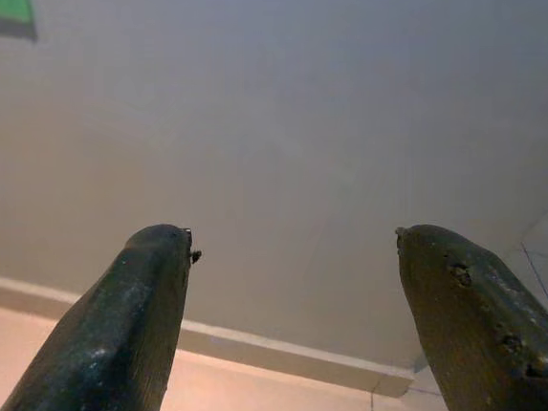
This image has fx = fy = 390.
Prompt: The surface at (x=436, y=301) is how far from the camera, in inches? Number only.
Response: 3.2

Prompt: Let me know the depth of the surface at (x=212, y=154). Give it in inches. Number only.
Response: 19.9

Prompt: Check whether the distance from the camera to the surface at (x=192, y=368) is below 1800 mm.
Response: yep

